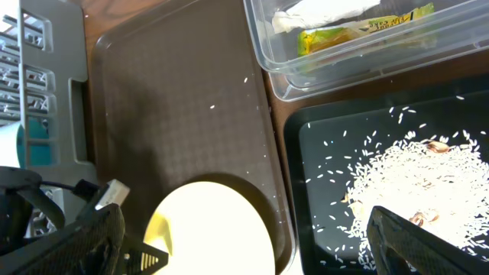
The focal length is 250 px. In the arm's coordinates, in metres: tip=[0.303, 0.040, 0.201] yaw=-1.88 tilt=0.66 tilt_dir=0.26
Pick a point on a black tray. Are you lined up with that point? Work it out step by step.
Black tray: pixel (451, 114)
Going straight down, the gripper lands at: (312, 186)
Error right in the image ≈ 0.134 m
Error up in the image ≈ 0.072 m
Image right, in the arm's axes = (cos(yaw), sin(yaw)) = (cos(-1.88), sin(-1.88)) = (-0.304, -0.953)
Image up, in the arm's axes = (-sin(yaw), cos(yaw)) = (0.953, -0.304)
Move = error right * image right + error up * image up = 0.134 * (-0.304, -0.953) + 0.072 * (0.953, -0.304) = (0.028, -0.150) m
Goal = tip + move = (0.303, 0.040) + (0.028, -0.150) = (0.331, -0.110) m
Distance to move = sqrt(0.028^2 + (-0.150)^2) = 0.153 m
Lined up (within 0.02 m)? 0.153 >= 0.02, so no
